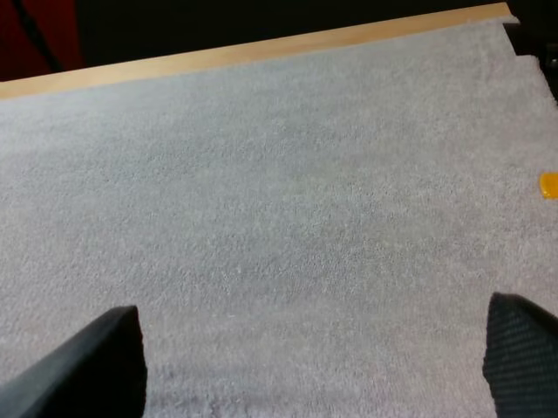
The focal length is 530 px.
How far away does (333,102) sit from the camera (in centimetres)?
58.7

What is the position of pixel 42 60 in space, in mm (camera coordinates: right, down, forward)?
(-581, -376, 1282)

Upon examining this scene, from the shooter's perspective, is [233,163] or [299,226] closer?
[299,226]

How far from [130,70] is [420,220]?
0.492m

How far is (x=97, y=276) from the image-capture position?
466mm

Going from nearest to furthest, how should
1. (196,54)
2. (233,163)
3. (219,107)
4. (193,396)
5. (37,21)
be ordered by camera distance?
(193,396)
(233,163)
(219,107)
(196,54)
(37,21)

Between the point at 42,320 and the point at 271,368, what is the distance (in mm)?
205

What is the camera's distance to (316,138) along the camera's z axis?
0.546 metres

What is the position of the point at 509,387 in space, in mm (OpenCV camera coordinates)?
(42, 32, 101)

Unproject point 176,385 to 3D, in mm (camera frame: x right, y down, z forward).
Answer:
(-76, 117, 372)

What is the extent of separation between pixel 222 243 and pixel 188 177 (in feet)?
0.356

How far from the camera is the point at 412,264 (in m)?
0.408

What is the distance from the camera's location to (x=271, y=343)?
381 mm

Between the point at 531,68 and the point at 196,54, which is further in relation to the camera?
the point at 196,54

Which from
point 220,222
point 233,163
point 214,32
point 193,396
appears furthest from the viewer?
point 214,32

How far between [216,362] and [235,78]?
0.397 meters

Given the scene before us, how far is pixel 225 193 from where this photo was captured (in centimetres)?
51.2

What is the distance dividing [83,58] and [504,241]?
1.235m

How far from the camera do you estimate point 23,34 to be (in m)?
1.239

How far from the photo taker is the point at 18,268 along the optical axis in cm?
49.4

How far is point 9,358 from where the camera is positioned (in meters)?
0.419

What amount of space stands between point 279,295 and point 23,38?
1.141m

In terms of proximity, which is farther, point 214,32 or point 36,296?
point 214,32
